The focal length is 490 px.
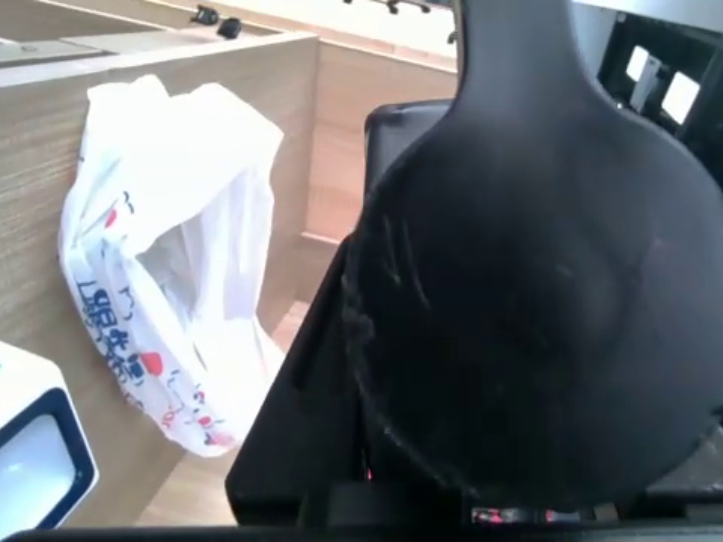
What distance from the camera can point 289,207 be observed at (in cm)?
79.8

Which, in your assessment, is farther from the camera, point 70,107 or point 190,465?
point 190,465

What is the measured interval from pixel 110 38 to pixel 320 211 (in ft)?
1.36

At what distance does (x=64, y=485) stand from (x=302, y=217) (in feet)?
1.93

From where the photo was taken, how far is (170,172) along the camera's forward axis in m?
0.34

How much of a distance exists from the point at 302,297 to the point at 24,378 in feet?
2.13

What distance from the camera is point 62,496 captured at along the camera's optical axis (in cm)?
33.5

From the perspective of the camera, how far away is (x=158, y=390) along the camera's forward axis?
42.4 cm

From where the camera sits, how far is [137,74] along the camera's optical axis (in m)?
0.39

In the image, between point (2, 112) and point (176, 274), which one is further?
point (176, 274)

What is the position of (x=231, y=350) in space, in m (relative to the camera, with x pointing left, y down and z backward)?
(0.145, 0.090, -0.574)

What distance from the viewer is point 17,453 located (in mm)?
298

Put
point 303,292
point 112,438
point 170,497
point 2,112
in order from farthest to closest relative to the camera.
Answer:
point 303,292 > point 170,497 > point 112,438 > point 2,112

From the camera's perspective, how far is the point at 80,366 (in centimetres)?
42.2

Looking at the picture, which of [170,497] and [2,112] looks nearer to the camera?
[2,112]

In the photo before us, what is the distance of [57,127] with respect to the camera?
336mm

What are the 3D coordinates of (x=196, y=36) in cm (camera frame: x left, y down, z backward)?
(18.8, -27.1, -58.6)

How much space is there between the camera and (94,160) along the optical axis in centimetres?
31.8

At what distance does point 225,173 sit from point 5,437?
199mm

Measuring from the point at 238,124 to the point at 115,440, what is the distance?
0.34m

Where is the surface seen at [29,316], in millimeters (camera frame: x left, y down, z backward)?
(226, 31, -359)

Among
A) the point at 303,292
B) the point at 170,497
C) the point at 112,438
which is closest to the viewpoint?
the point at 112,438

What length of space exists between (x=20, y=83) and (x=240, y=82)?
267 millimetres
